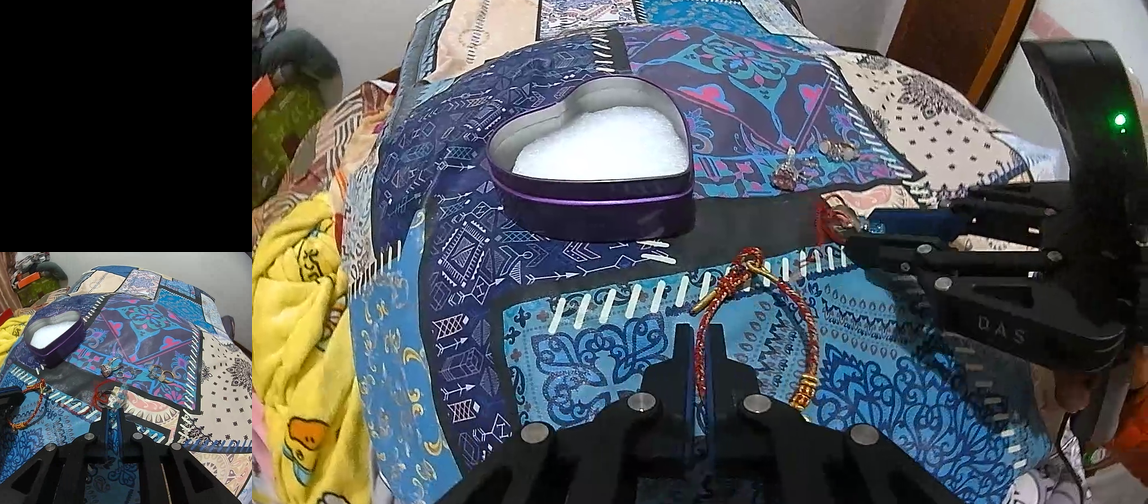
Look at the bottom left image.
- Estimate depth: the spot at pixel (134, 449). Reply in plain English.
- Close to 6.8 centimetres.
- Compare the spot at pixel (126, 379) with the spot at pixel (103, 301): which one is closer to the camera? Reply in plain English.
- Looks like the spot at pixel (126, 379).
- Please report the distance between the lens and the spot at pixel (197, 445). Reply in plain English.
- 9.5 centimetres or so.
- I want to know how far the spot at pixel (116, 296) is from the camera. Reply in plain English.
- 23.7 centimetres.
